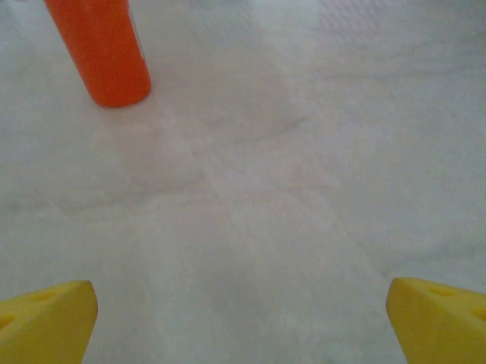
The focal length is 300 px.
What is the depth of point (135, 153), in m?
0.213
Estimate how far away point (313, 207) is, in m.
0.179
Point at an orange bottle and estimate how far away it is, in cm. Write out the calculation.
Location: (96, 30)
Endpoints: (71, 57), (137, 38)
Size in pixels = √((137 - 71)² + (57 - 38)²) = 69 px
Real size ≈ 5.0 cm
Depth = focal length · real size / size in pixels = 300 · 5.0 / 69 = 21.7 cm
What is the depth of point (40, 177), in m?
0.201
